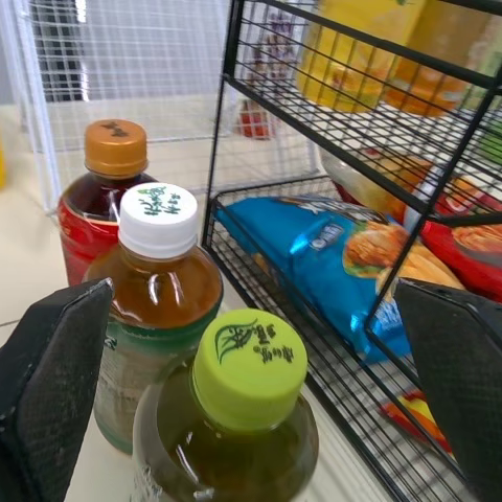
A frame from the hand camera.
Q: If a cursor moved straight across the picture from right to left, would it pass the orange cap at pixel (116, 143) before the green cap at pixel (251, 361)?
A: no
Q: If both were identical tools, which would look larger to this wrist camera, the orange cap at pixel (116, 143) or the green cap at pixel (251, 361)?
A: the green cap
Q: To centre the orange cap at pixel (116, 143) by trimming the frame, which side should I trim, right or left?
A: right
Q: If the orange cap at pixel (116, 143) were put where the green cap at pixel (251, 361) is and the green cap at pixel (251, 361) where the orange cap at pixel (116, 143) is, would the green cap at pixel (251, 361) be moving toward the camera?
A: no
